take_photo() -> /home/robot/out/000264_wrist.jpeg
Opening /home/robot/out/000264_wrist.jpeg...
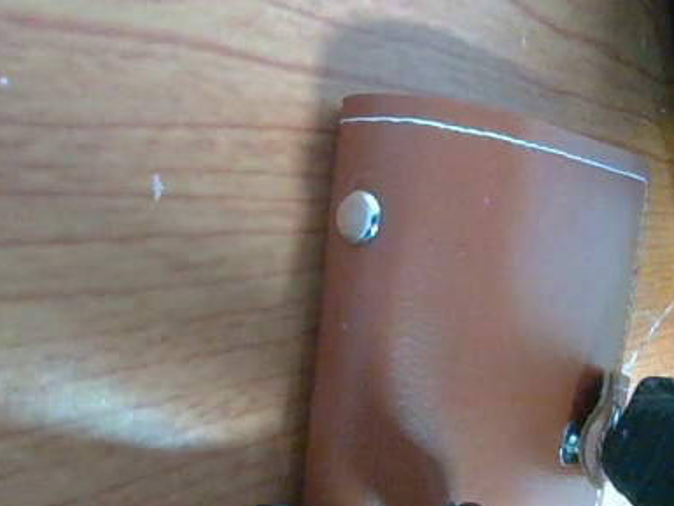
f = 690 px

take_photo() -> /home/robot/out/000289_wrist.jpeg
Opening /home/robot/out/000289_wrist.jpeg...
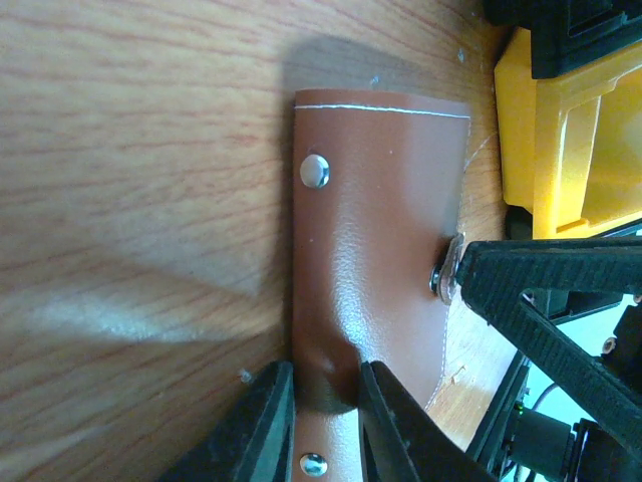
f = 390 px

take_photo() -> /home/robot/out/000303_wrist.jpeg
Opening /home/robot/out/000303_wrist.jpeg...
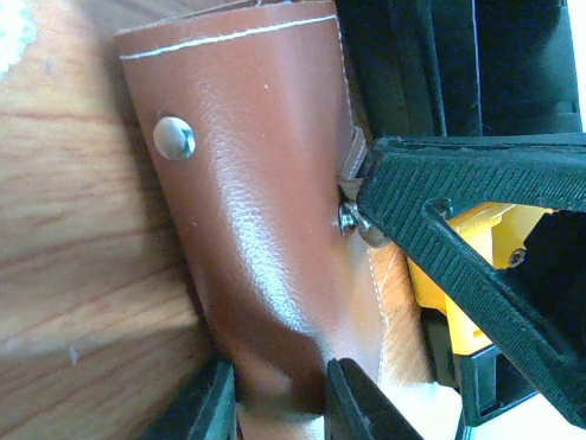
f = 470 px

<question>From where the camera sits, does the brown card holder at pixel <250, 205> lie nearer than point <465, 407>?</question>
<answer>Yes.</answer>
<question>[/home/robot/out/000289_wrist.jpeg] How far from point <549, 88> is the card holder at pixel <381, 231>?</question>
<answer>Approximately 4 inches.</answer>
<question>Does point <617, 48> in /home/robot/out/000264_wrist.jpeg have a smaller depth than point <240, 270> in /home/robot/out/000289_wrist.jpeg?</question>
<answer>No.</answer>
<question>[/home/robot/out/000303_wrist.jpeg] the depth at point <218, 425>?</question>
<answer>Approximately 3 inches.</answer>
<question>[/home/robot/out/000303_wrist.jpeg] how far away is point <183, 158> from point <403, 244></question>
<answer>Approximately 2 inches.</answer>
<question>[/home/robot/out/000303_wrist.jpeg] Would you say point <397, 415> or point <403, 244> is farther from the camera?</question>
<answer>Point <403, 244>.</answer>
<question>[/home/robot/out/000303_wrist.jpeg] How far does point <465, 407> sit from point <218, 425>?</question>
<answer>Approximately 11 inches.</answer>
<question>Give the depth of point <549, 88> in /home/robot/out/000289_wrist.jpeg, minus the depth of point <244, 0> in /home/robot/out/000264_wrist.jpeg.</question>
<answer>3 inches.</answer>
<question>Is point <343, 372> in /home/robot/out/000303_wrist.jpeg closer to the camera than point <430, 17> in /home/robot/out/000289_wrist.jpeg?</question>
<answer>Yes.</answer>
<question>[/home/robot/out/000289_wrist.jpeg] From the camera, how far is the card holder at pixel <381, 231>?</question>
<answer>Approximately 3 inches.</answer>
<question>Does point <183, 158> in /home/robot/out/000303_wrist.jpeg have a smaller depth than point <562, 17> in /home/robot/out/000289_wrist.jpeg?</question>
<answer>Yes.</answer>
